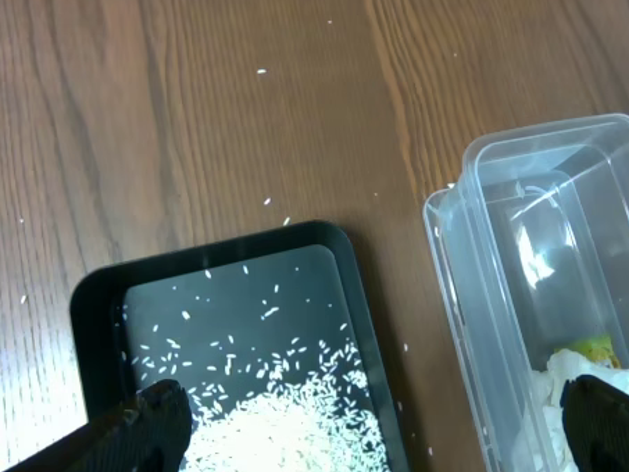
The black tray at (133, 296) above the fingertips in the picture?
yes
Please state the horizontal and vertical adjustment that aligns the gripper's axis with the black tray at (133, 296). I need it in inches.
left by 6.8, then down by 4.1
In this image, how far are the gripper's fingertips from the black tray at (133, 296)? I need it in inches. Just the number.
11.3
